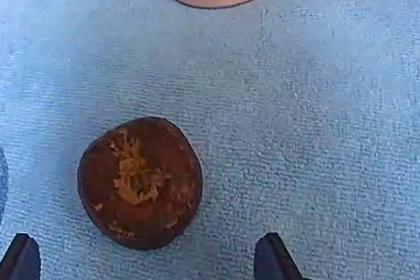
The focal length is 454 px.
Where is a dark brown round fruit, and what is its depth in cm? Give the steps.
Position in the image: (140, 182)
Opposite edges: (106, 132), (178, 235)
Span in the image = sqrt((178 - 106)^2 + (235 - 132)^2) = 126 px
Physical span ≈ 4.1 cm
Distance = focal length * physical span / span in the image = 454 * 4.1 / 126 = 14.8 cm
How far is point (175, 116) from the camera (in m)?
0.17
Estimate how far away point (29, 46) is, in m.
0.22
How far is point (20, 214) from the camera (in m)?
0.17
